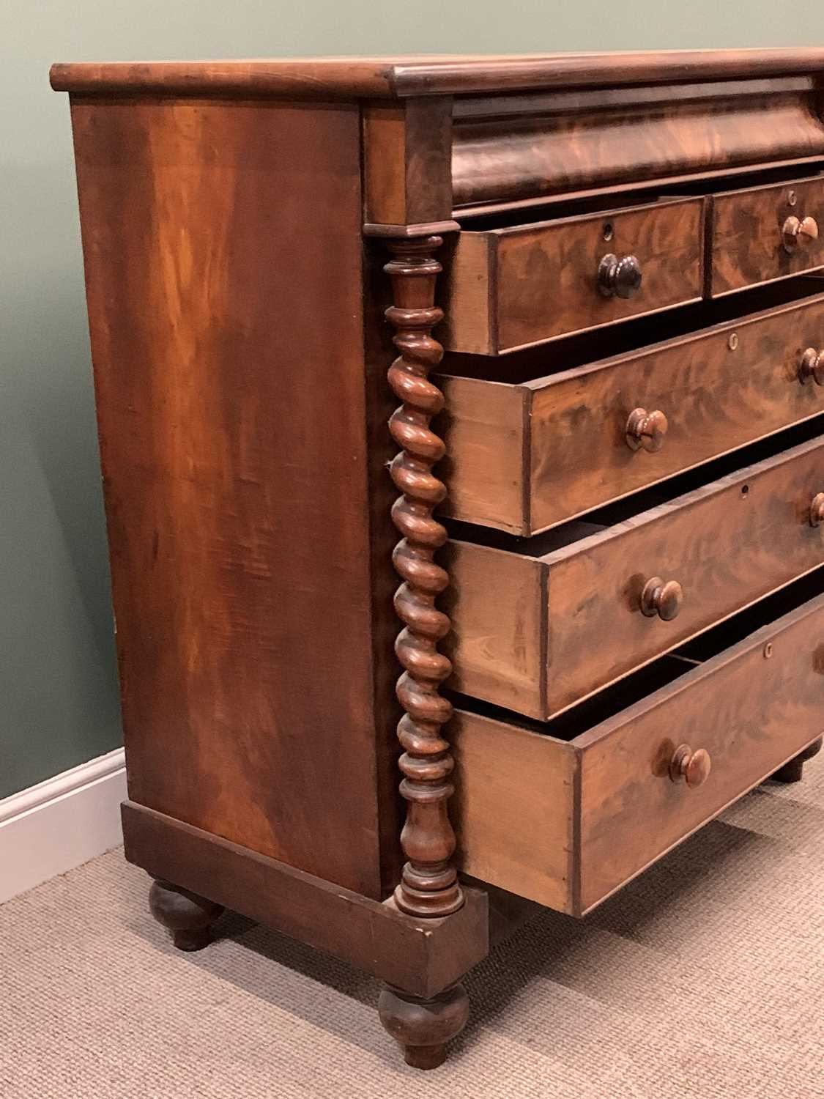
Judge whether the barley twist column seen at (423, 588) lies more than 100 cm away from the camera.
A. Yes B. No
A. Yes
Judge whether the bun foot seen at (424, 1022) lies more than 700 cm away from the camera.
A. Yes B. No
B. No
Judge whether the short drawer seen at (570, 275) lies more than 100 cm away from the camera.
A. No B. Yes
B. Yes
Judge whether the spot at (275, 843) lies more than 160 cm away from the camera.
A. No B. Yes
B. Yes
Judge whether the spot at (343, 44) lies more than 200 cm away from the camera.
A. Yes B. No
A. Yes
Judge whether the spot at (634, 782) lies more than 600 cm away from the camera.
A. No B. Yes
A. No
